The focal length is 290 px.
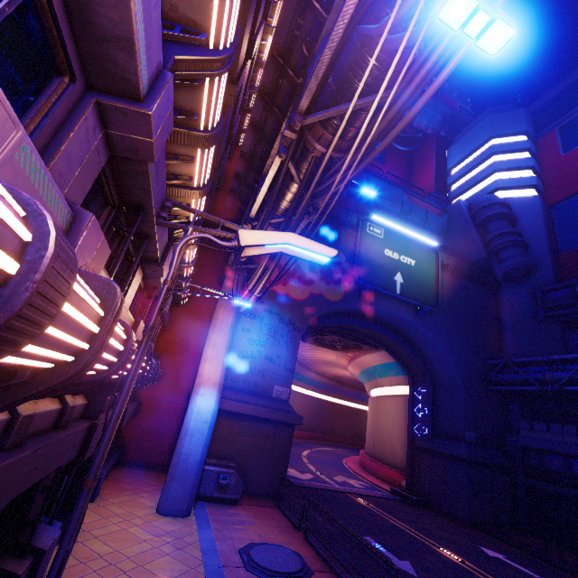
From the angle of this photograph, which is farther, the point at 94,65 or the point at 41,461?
the point at 41,461

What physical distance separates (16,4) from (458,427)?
26.0 m

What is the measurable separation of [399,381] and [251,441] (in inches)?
712

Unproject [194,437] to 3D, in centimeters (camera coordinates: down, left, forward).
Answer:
(556, 353, 1082)

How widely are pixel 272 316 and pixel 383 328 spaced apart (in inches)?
417

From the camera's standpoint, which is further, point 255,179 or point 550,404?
point 550,404

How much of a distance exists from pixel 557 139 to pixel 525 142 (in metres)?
2.70

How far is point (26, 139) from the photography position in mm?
1883

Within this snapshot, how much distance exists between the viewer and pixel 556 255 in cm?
2545

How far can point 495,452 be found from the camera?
20297 mm

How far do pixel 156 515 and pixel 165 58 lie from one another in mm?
12578

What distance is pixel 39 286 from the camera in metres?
1.36

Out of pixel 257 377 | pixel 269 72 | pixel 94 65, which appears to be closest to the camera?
pixel 94 65

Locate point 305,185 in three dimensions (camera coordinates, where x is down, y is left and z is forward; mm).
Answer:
(-3148, -509, 8797)

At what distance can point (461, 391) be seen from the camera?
2123 centimetres

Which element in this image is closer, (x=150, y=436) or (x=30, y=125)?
(x=30, y=125)

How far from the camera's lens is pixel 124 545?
765 centimetres

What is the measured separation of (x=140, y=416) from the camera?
1539cm

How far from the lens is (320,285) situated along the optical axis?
19453 millimetres

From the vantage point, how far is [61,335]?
79.4 inches

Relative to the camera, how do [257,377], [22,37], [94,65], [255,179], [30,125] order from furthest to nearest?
[257,377], [255,179], [94,65], [30,125], [22,37]

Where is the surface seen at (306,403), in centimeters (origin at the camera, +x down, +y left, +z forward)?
(2161, -333, 5466)

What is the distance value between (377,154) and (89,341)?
5.46 metres
